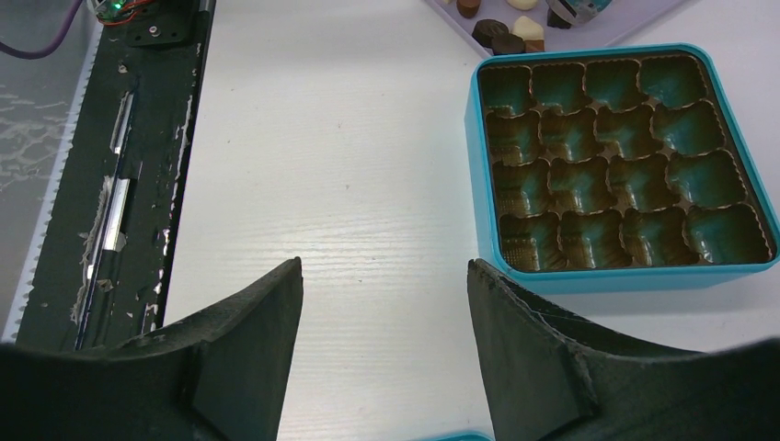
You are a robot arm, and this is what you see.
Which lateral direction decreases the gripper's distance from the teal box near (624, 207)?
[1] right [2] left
1
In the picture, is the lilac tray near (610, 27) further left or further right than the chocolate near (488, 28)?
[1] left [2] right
2
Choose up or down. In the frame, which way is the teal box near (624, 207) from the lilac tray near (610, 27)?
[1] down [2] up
1
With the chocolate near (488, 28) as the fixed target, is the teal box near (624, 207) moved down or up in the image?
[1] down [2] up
2
